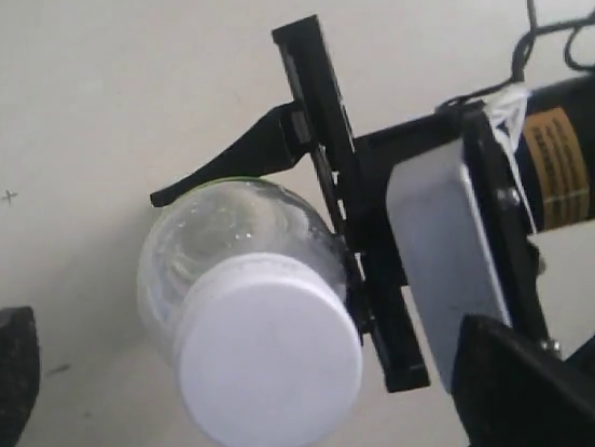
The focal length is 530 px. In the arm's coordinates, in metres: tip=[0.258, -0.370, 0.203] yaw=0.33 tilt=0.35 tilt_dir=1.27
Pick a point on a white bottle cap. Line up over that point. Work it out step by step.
White bottle cap: at (267, 366)
Spot straight below the gripper: (255, 351)
Offset right in the image ≈ -0.002 m
Offset up in the image ≈ 0.003 m
Image right, in the arm's axes = (cos(yaw), sin(yaw)) = (cos(0.33), sin(0.33)) = (0.946, 0.324)
Image up, in the arm's axes = (-sin(yaw), cos(yaw)) = (-0.324, 0.946)
Move = offset right × image right + offset up × image up = -0.002 × (0.946, 0.324) + 0.003 × (-0.324, 0.946) = (-0.003, 0.002) m
Goal = tip + move = (0.258, -0.370) + (-0.003, 0.002) = (0.255, -0.368) m
Length of the move = √((-0.003)² + 0.002²) = 0.004 m
Lined up before moving (within 0.02 m)? 0.004 < 0.02, so yes
